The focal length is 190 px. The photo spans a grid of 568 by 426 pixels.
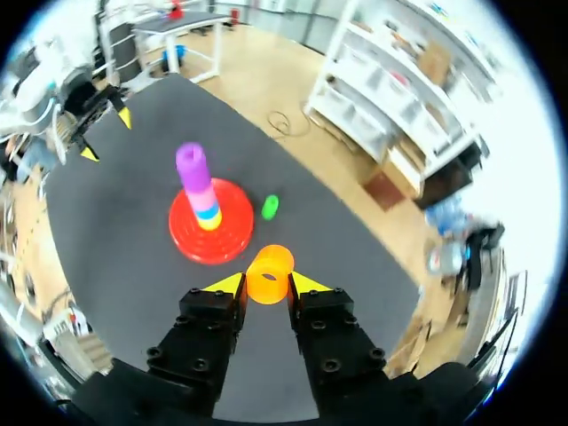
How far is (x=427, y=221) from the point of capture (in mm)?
1436

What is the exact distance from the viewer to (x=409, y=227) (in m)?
1.35

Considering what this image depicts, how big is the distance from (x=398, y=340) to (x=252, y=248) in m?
0.49

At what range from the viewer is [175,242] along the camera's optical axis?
1.049 ft

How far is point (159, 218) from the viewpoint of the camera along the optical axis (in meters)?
0.34

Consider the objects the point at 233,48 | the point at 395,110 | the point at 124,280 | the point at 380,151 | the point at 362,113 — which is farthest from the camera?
the point at 233,48

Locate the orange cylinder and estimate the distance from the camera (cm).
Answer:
(268, 267), 10.7 cm

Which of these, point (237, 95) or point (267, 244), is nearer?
point (267, 244)

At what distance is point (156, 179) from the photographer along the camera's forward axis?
0.37 m

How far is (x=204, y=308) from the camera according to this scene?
0.231 ft

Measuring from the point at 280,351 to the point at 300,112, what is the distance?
171.3 cm

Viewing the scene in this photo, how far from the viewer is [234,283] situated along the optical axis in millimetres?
99

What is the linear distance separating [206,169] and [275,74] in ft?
6.81

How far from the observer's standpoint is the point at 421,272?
1.23 meters

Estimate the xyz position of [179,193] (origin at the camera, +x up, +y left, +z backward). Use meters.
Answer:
(0.028, 0.192, -0.351)

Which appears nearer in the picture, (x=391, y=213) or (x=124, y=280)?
(x=124, y=280)

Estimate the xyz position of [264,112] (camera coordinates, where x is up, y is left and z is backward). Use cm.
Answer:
(81.4, 7.5, -146.2)

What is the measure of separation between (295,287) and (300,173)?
36.9cm
